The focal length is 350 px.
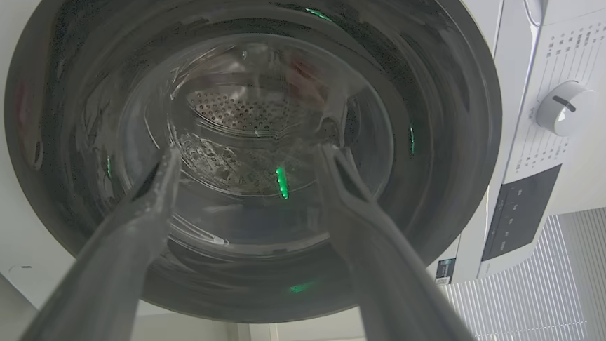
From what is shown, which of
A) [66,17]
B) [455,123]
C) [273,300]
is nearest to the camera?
[66,17]

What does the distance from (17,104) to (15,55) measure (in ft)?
0.15

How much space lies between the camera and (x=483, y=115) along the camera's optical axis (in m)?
0.33

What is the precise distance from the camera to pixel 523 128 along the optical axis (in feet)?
1.33

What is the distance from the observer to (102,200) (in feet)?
1.19

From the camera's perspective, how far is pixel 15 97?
276 mm

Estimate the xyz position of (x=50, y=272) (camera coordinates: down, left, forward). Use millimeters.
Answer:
(158, 381, 490)

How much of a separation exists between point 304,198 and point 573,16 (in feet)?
1.10

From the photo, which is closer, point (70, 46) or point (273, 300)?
point (70, 46)

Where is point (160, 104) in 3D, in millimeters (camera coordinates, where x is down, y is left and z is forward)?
(-71, 154, 357)

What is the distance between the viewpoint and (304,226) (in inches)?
18.41

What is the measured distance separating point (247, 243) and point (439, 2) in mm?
352

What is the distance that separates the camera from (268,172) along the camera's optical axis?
0.45 m

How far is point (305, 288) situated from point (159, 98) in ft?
0.98

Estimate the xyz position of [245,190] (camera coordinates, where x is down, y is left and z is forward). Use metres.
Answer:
(0.026, 0.076, 0.456)

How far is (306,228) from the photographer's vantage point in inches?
18.40

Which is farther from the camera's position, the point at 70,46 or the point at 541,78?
the point at 541,78

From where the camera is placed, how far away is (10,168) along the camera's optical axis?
367 mm

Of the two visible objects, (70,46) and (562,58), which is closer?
(70,46)

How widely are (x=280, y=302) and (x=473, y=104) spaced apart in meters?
0.33

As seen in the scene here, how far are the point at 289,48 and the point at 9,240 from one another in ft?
1.56

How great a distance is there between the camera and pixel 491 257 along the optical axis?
539mm

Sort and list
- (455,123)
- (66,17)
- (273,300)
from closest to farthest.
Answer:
(66,17)
(455,123)
(273,300)
